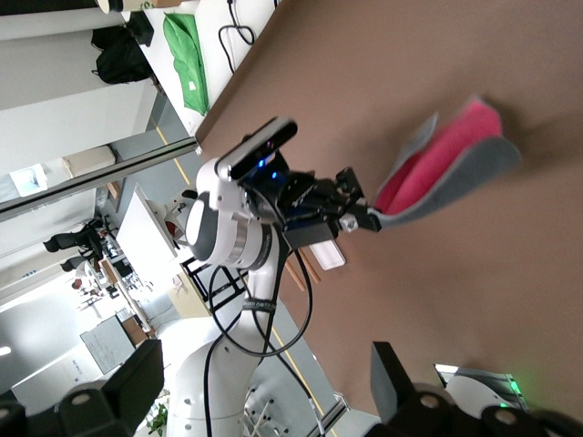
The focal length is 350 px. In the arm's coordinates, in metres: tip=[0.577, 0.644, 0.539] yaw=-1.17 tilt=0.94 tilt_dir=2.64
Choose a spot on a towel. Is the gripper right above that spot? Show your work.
Towel: at (437, 168)
Spot straight below the gripper: (580, 92)
Gap right in the image ≈ -0.106 m
Gap up in the image ≈ -0.102 m
Image right, in the arm's axes = (cos(yaw), sin(yaw)) = (cos(-1.17), sin(-1.17)) = (0.390, -0.921)
Image up, in the arm's axes = (-sin(yaw), cos(yaw)) = (0.921, 0.390)
Move = gap right * image right + gap up * image up = -0.106 * (0.390, -0.921) + (-0.102) * (0.921, 0.390) = (-0.135, 0.058) m
New position = tip + move = (0.577, 0.644) + (-0.135, 0.058) = (0.442, 0.702) m
Distance to move = sqrt((-0.135)^2 + 0.058^2) = 0.147 m
Lined up (within 0.02 m)? 0.147 >= 0.02, so no
